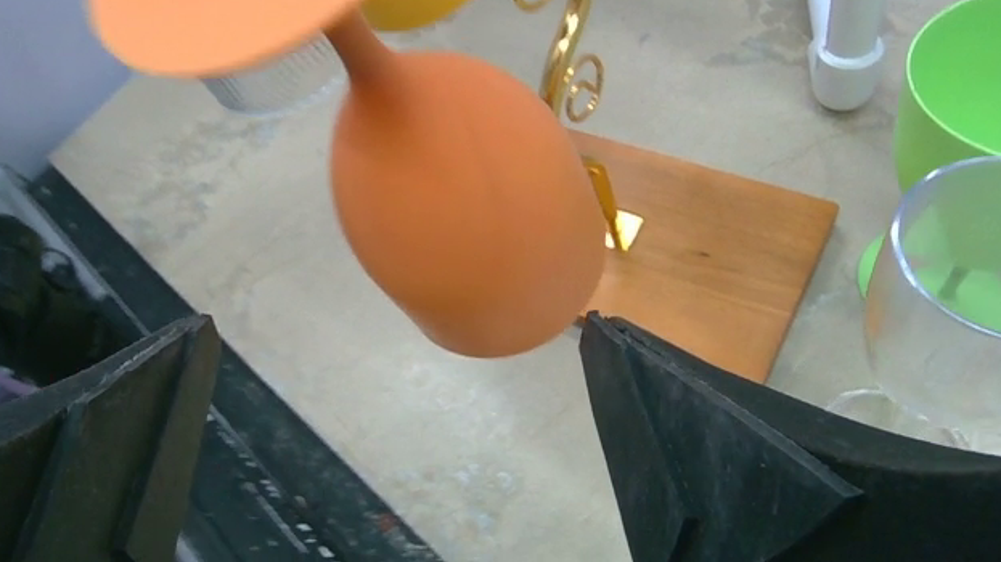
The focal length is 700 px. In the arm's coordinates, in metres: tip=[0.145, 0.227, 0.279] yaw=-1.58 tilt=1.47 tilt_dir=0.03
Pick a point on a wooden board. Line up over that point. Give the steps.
Wooden board: pixel (706, 281)
Spot straight below the gripper: (604, 544)
Error right in the picture ≈ 0.080 m
Error up in the picture ≈ 0.125 m
Picture right, in the arm's axes = (cos(yaw), sin(yaw)) = (cos(-1.58), sin(-1.58)) = (-0.009, -1.000)
Picture up, in the arm's axes = (-sin(yaw), cos(yaw)) = (1.000, -0.009)
Move = error right × picture right + error up × picture up = 0.080 × (-0.009, -1.000) + 0.125 × (1.000, -0.009) = (0.124, -0.081) m
Target = tip + move = (0.145, 0.227) + (0.124, -0.081) = (0.269, 0.146) m
Distance to move = √(0.124² + (-0.081)²) = 0.148 m
Lined up before the move (within 0.02 m)? 0.148 ≥ 0.02, so no
